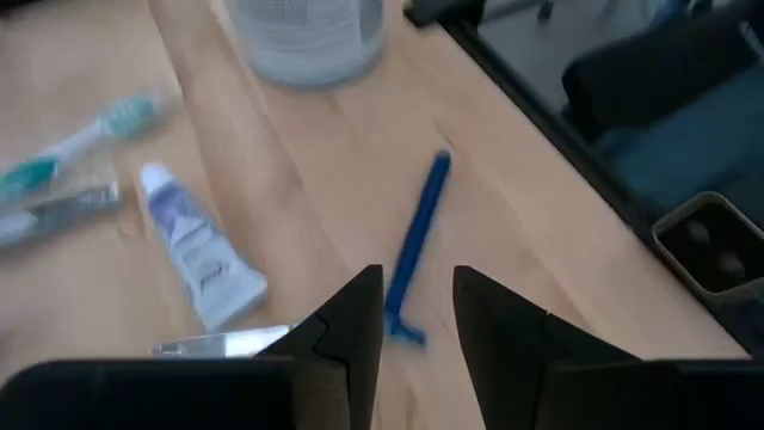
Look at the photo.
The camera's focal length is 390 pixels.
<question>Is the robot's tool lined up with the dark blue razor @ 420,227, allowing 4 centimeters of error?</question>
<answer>yes</answer>
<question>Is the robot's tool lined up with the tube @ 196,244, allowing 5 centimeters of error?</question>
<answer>no</answer>
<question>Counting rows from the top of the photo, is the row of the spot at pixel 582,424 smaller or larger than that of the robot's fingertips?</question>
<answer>larger</answer>
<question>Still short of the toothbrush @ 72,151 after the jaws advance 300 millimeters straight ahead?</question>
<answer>no</answer>
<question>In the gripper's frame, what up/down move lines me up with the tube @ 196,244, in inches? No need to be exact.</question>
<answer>down by 1 inch</answer>
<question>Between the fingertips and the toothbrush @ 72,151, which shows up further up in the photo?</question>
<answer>the toothbrush @ 72,151</answer>
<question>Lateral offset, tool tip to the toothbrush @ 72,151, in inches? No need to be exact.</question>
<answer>left by 8 inches</answer>
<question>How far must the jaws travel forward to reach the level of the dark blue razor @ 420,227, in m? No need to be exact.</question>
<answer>about 0.10 meters</answer>
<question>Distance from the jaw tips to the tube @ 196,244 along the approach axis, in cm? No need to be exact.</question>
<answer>about 8 centimeters</answer>
